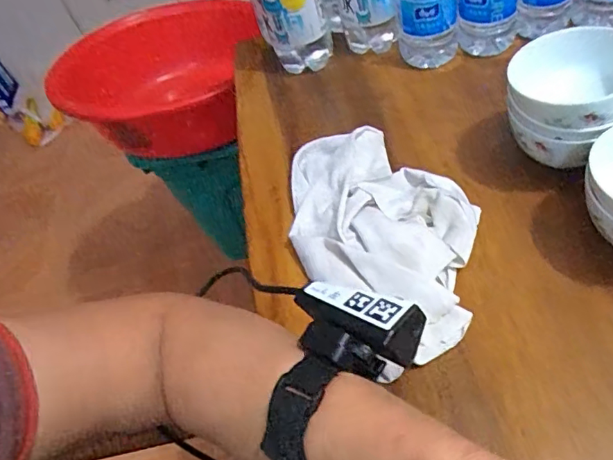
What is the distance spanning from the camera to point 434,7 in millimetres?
489

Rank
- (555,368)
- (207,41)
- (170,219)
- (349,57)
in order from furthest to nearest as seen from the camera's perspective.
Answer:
(170,219) > (207,41) > (349,57) > (555,368)

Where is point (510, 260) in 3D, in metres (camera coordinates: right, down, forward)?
(0.152, 0.023, 0.360)

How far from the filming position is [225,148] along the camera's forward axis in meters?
0.771

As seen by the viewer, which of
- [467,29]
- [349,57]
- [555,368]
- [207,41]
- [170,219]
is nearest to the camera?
[555,368]

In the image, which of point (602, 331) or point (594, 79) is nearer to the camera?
point (602, 331)

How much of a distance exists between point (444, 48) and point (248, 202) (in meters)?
0.265

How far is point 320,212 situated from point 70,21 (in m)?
2.393

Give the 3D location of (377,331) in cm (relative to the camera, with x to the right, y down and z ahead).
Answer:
(3.6, 5.1, 25.1)

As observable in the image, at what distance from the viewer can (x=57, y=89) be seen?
0.774 meters

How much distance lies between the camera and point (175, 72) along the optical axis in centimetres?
94.1

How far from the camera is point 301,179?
446mm

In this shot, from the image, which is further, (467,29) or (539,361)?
(467,29)

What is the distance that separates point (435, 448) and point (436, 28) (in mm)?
430

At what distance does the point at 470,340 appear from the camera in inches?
12.74

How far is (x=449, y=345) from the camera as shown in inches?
12.80

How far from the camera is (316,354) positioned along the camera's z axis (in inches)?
10.32

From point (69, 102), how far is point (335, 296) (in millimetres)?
623

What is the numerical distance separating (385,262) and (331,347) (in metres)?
0.117

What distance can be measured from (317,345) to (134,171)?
5.768 ft

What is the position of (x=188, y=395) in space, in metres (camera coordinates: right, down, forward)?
(-0.063, 0.092, 0.292)

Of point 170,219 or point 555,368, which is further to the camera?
point 170,219

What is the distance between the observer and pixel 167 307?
323 millimetres
